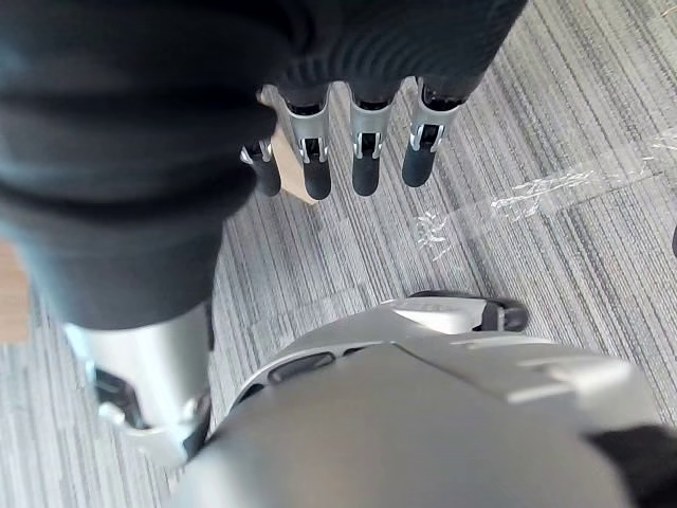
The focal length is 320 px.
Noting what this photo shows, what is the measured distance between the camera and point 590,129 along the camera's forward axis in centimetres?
49.5

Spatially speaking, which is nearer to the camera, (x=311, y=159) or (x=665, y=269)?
(x=311, y=159)

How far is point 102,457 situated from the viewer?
89.5 cm

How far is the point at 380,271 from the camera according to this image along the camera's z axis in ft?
2.034

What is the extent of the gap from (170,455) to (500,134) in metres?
0.641

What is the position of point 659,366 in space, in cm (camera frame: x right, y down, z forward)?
(46.7, 14.3, 44.3)

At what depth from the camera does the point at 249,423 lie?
67 millimetres

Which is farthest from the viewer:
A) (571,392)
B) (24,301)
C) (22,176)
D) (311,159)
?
(24,301)

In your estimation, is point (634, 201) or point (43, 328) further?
point (43, 328)

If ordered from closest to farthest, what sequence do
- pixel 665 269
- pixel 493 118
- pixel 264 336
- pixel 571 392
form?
pixel 571 392, pixel 665 269, pixel 493 118, pixel 264 336

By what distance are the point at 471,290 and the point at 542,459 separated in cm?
54.5

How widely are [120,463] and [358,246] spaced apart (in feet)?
2.885

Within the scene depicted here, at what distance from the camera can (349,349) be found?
0.093 metres

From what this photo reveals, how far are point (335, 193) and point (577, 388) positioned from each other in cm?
62.9

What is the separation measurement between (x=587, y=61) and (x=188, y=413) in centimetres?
71.1

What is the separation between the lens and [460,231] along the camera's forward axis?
0.566 metres

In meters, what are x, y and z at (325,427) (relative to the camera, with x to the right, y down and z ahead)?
(-0.001, 0.031, 0.061)

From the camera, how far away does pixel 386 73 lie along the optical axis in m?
0.066

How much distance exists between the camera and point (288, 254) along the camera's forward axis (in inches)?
27.99

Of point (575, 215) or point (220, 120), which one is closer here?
point (220, 120)

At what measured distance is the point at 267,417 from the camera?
6.8 cm

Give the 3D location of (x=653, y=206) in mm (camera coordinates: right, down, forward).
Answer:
(474, -86, 461)

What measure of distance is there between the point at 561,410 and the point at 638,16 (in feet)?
2.372
